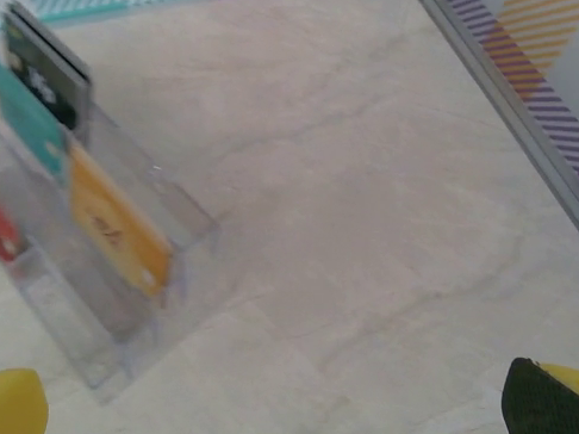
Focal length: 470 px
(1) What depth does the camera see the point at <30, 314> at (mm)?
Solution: 297
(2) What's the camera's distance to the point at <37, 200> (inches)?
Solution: 11.1
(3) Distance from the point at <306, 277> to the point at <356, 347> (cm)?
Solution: 5.6
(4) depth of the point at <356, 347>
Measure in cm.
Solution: 29.4
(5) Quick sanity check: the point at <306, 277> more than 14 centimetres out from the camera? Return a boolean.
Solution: True
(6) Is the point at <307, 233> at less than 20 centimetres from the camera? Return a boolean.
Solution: False
